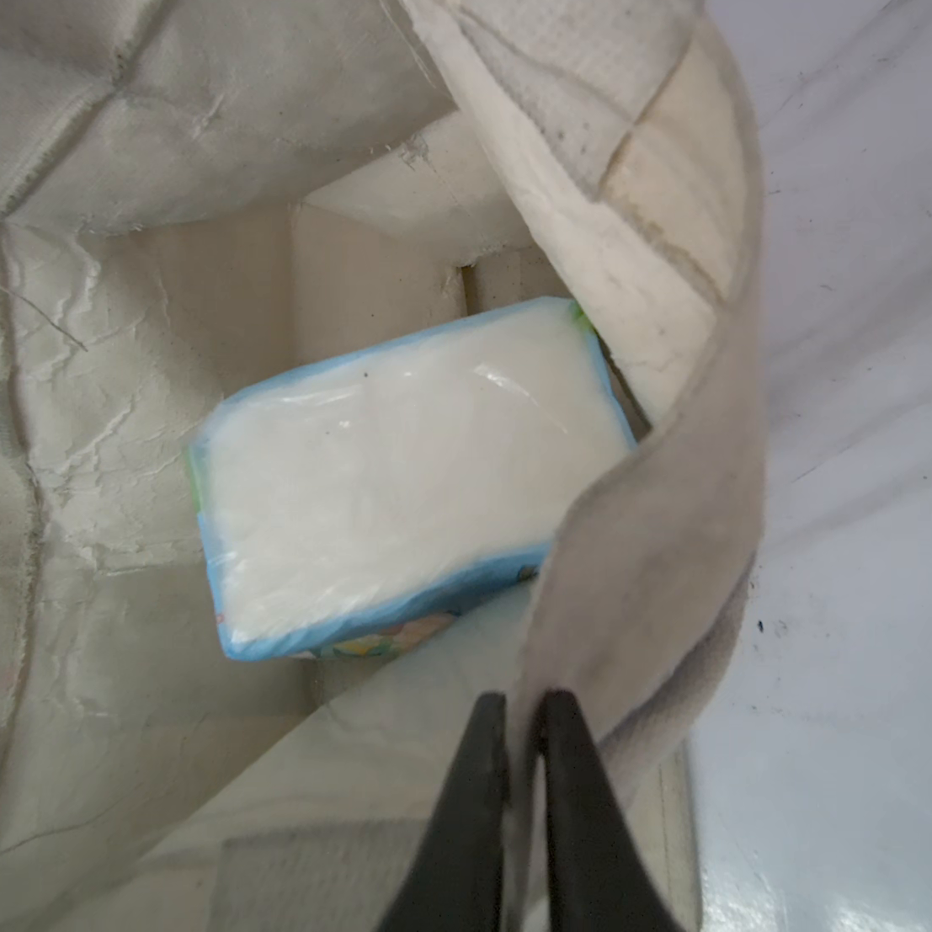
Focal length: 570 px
Along the gripper's pointing direction, the blue-and-white tissue pack near (391, 474) lies ahead of the fingertips by seven centimetres.
The lateral and vertical move bringing the gripper in line with the blue-and-white tissue pack near (391, 474) is four centimetres to the left and zero centimetres up.
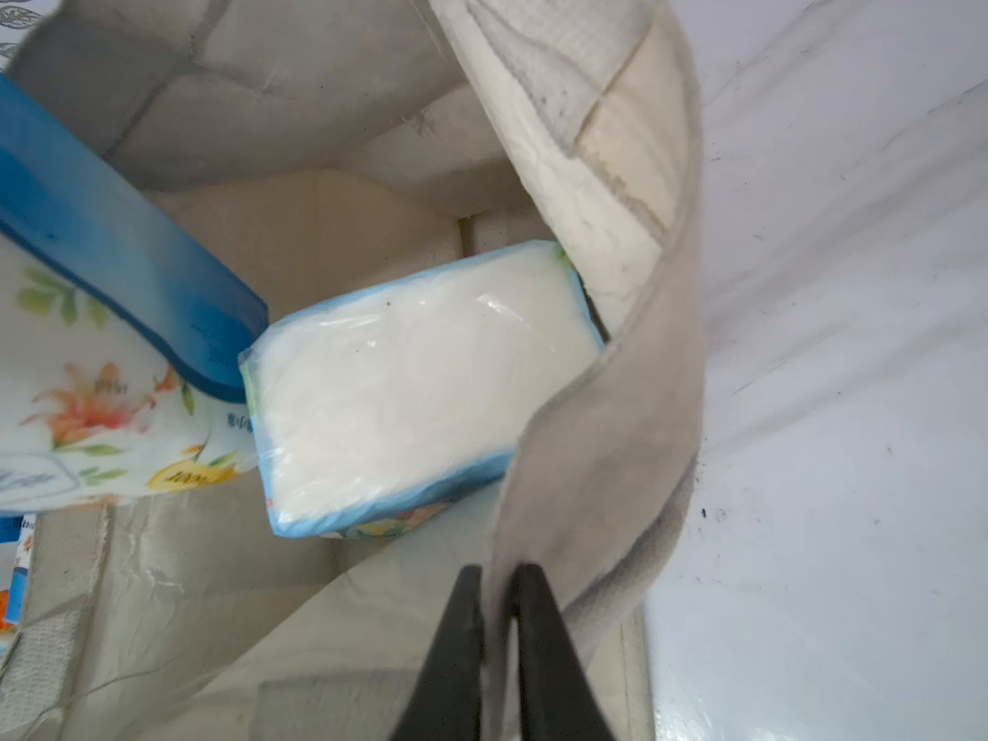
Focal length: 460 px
Along the gripper's pointing direction, the blue-and-white tissue pack near (401, 380) lies ahead of the fingertips by four centimetres.
The lateral and vertical move bringing the gripper in line with the blue-and-white tissue pack near (401, 380) is three centimetres to the left and two centimetres up.
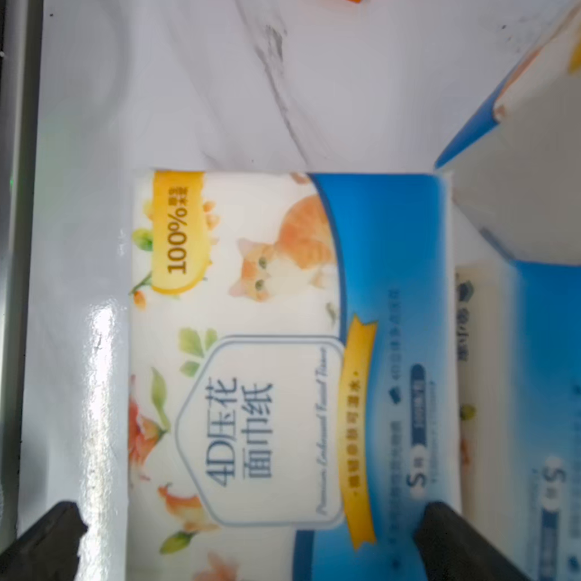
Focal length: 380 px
Along the gripper's pointing direction, the cat-print pack near (289, 440) lies ahead of the fingertips by one centimetre.
The lateral and vertical move bringing the gripper in line with the cat-print pack near (289, 440) is one centimetre to the right and two centimetres up.
